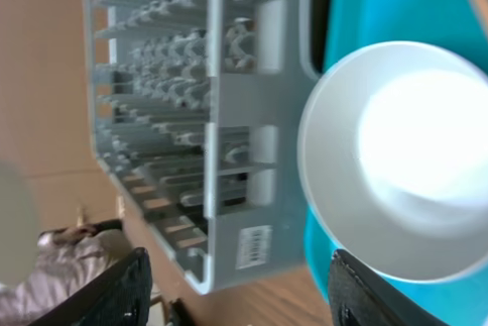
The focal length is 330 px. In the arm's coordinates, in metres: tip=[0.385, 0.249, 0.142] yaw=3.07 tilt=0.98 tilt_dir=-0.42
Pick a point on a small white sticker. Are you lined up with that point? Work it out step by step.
Small white sticker: at (253, 248)
Where the gripper would land if lowered vertically: (457, 189)
Gap right in the image ≈ -0.110 m
Gap up in the image ≈ -0.062 m
Image right, in the arm's axes = (cos(yaw), sin(yaw)) = (cos(3.07), sin(3.07)) = (-0.997, 0.072)
Image up, in the arm's axes = (-sin(yaw), cos(yaw)) = (-0.072, -0.997)
Move = gap right · image right + gap up · image up = -0.110 · (-0.997, 0.072) + (-0.062) · (-0.072, -0.997) = (0.114, 0.054) m
Goal = tip + move = (0.385, 0.249) + (0.114, 0.054) = (0.499, 0.303) m
Length of the move = √(0.114² + 0.054²) = 0.126 m
Lined up (within 0.02 m)? 0.126 ≥ 0.02, so no
